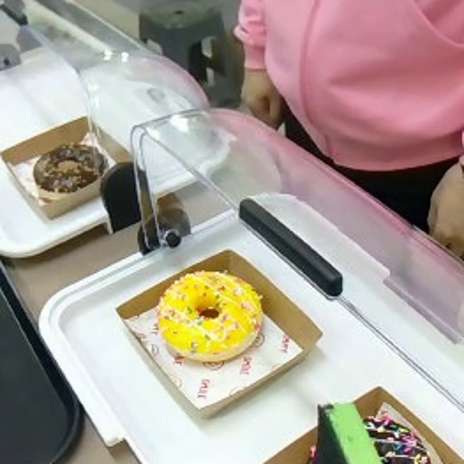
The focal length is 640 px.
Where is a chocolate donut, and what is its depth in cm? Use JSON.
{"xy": [66, 170], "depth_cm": 74.2}
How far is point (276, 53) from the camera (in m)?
0.684
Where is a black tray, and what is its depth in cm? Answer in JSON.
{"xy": [27, 413], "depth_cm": 53.8}
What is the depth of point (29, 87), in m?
0.974
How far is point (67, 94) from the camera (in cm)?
92.5
